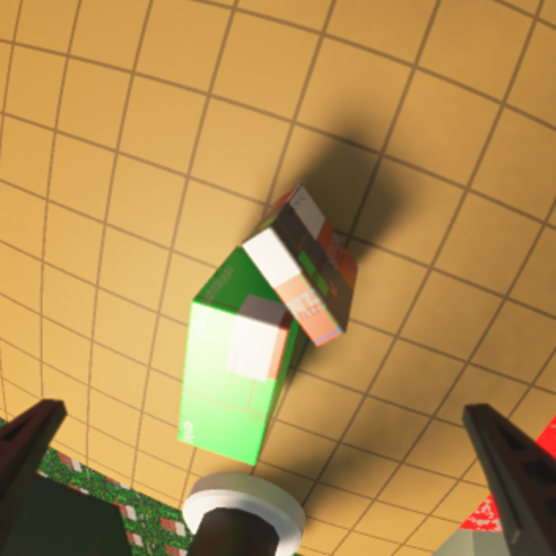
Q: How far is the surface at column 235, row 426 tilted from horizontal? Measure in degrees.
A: 0°.
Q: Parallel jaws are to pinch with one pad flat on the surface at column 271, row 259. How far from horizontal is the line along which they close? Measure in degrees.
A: 90°.
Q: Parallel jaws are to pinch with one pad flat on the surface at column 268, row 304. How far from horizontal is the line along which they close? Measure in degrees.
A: 0°.
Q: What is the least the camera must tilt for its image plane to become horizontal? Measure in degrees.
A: 28°.
